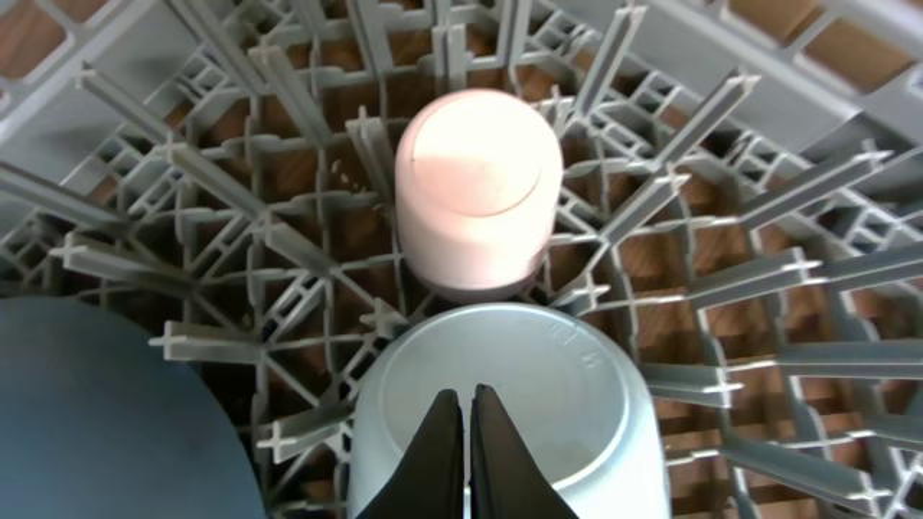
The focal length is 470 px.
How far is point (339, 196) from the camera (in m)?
0.251
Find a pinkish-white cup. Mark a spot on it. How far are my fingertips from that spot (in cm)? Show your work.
Where the fingertips would meet: pixel (456, 429), depth ≈ 9.5 cm
Pinkish-white cup: pixel (479, 170), depth ≈ 15.6 cm
Ahead = object depth - fingertip depth = 15.6 - 9.5 = 6.1 cm
Right of the fingertips ≈ 0.8 cm
Down from the fingertips ≈ -6.4 cm
Distance = sqrt(ahead^2 + right^2 + down^2) = sqrt(6.1^2 + 0.8^2 + (-6.4)^2) = 8.9 cm
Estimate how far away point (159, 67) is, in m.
0.256
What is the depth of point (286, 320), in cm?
23.8
